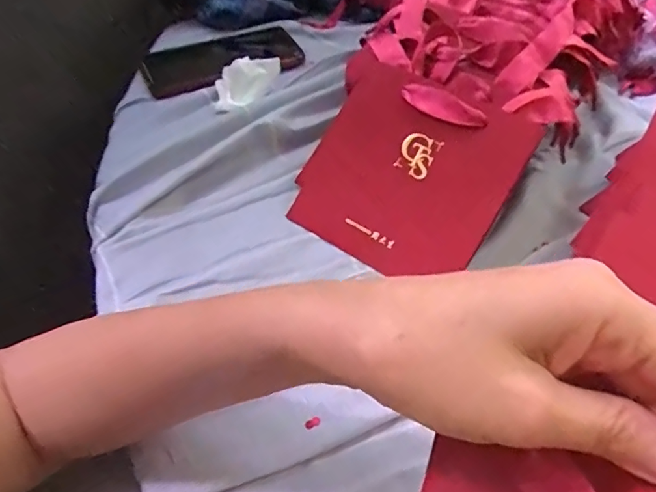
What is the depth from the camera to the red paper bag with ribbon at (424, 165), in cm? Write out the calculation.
Edge pixels: (324, 133), (498, 212)
True size across the line of sight ~ 14.2 cm
Apparent size = sqrt((498 - 324)**2 + (212 - 133)**2) = 191 px
Focal length ~ 510 px
Distance from the camera = focal length * true size / apparent size = 510 * 14.2 / 191 = 37.9 cm
